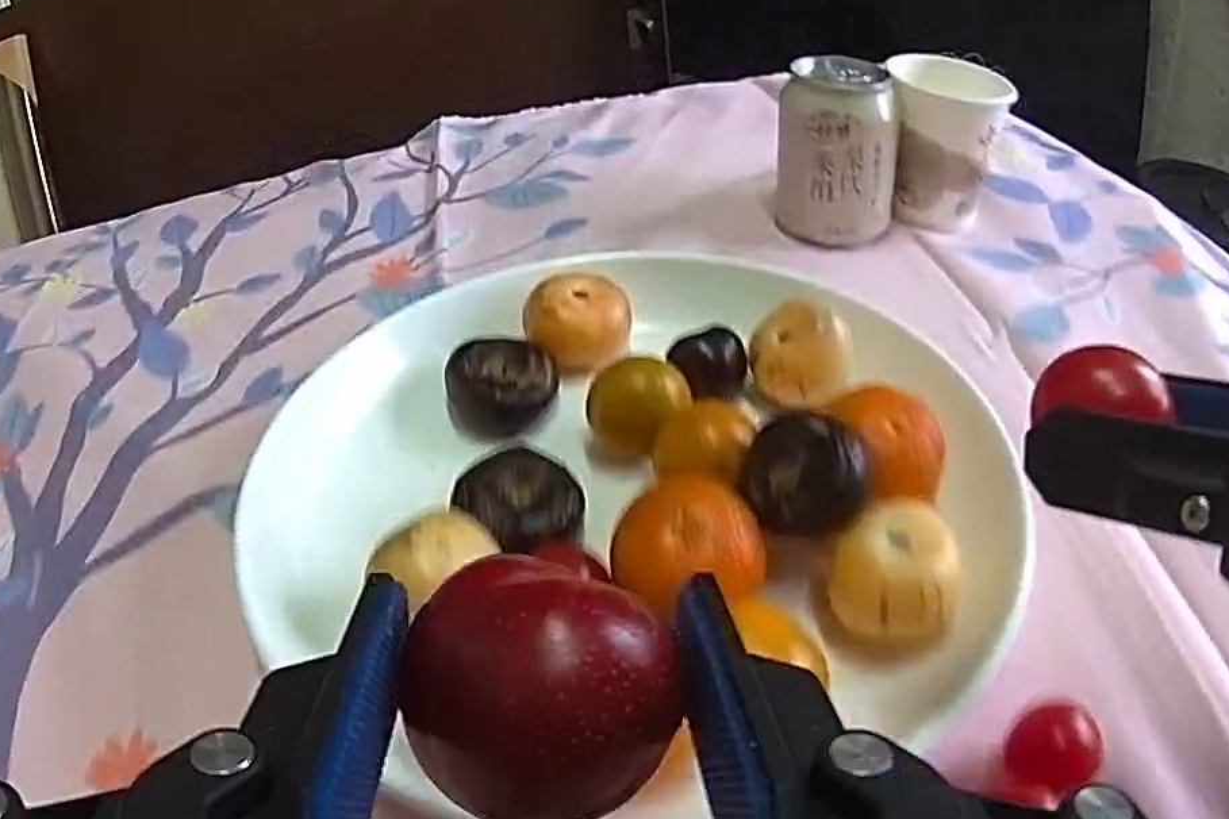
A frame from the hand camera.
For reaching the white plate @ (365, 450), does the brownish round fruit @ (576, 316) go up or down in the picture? Down.
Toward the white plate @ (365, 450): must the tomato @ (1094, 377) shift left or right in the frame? Left.
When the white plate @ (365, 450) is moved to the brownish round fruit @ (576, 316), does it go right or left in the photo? Right.
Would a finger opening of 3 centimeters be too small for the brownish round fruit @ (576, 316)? Yep.
